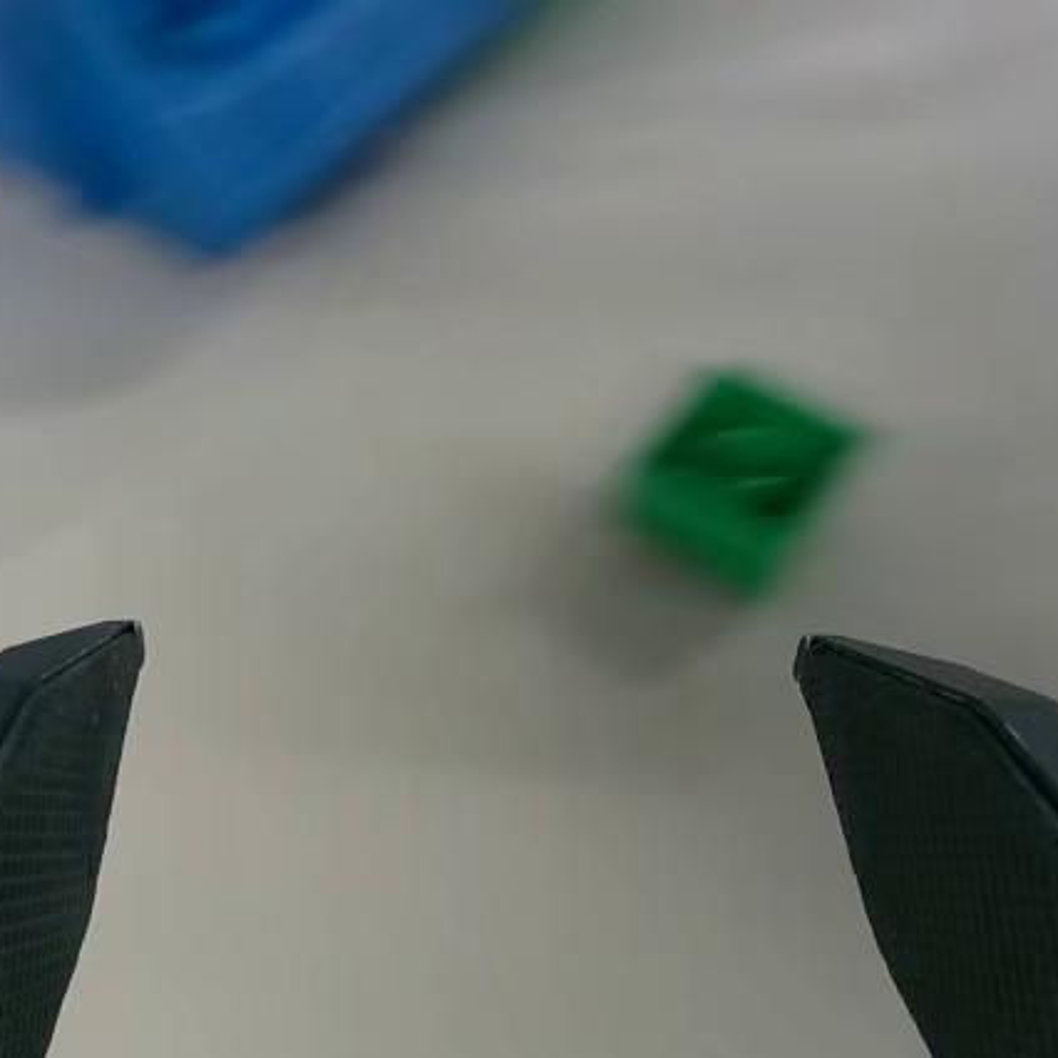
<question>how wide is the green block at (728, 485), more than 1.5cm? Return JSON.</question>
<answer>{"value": true}</answer>
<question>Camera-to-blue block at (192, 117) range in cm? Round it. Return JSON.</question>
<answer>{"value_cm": 20}</answer>
